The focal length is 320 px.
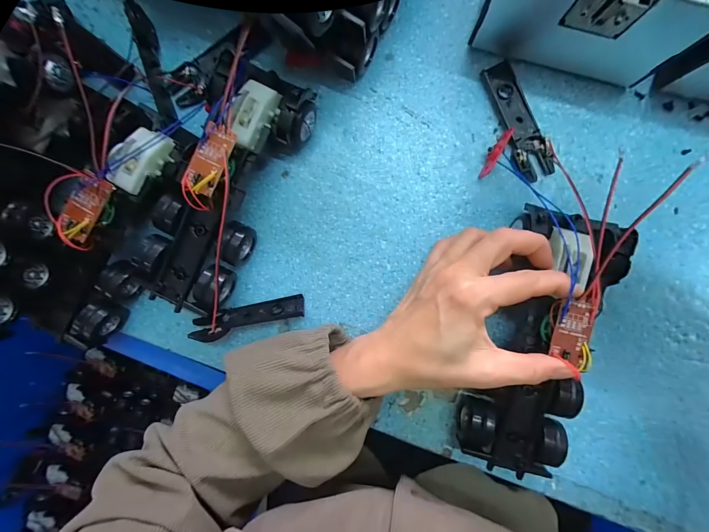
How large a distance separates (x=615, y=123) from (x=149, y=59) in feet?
1.212

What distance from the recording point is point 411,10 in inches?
9.92

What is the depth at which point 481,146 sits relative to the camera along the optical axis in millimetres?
253

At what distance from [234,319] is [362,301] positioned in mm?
104

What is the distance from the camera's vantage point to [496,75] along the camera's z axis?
0.242 m

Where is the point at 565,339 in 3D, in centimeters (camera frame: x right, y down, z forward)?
(13.5, 4.7, 20.4)

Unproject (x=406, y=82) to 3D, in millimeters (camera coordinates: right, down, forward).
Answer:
(42, -147, 254)

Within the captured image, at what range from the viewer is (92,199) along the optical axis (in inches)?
8.67

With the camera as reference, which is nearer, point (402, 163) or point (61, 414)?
point (402, 163)

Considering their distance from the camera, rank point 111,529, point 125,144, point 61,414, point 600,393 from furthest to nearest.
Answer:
point 61,414, point 600,393, point 125,144, point 111,529

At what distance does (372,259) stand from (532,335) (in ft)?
0.420

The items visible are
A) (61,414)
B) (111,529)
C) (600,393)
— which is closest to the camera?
(111,529)

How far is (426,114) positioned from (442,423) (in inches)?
9.96

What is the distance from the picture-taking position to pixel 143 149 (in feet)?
0.761

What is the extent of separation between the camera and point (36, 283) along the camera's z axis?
234mm

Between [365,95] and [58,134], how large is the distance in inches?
9.24

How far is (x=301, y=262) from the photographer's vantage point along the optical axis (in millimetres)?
266

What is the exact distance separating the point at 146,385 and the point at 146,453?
453 millimetres

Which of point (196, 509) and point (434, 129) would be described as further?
point (434, 129)

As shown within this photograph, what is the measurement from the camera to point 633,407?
253 mm

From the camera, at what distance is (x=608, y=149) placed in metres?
0.247

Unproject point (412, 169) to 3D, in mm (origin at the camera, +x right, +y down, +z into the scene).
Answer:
(47, -78, 258)
